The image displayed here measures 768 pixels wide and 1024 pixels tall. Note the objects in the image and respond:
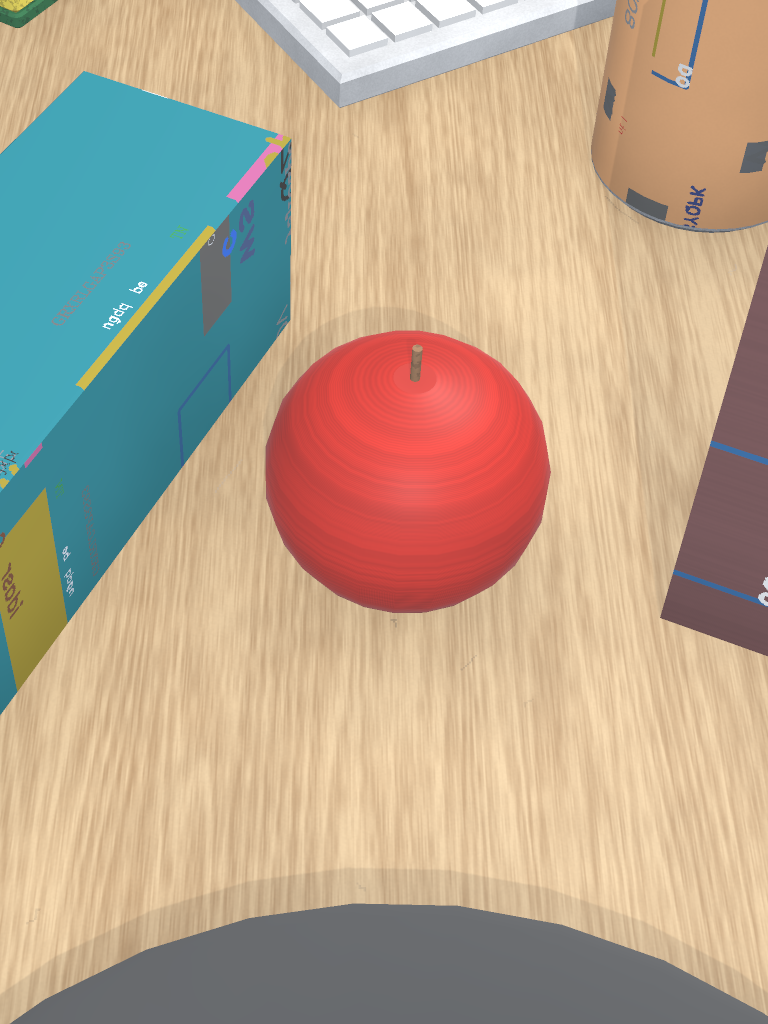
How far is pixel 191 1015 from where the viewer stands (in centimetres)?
35.6

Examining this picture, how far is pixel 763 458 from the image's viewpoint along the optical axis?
0.392m

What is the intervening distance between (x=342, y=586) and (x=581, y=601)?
0.237ft

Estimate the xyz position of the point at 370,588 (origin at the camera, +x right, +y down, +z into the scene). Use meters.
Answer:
(-0.003, 0.019, 0.413)

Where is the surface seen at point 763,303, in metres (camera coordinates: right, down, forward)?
(0.082, -0.045, 0.360)

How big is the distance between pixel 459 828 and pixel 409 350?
0.119 m

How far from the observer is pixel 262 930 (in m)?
0.367

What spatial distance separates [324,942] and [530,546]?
14.0cm

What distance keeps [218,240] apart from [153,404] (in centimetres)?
4.7

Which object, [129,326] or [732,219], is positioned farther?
[732,219]

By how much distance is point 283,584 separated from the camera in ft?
1.479

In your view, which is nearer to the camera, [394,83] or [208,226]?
[208,226]

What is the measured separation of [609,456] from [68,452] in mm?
166

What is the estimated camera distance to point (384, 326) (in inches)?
20.41

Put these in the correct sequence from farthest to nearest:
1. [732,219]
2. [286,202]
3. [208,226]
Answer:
[732,219] → [286,202] → [208,226]

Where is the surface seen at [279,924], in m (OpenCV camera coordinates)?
(-0.023, 0.091, 0.368)

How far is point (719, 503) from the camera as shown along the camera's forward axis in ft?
1.340

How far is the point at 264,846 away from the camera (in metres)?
0.399

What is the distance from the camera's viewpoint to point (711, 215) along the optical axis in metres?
0.545

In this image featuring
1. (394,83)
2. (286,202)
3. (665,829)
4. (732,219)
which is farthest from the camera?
(394,83)

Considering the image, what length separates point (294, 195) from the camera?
55.8 centimetres

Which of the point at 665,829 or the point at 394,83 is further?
the point at 394,83

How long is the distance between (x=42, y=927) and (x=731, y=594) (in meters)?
0.190
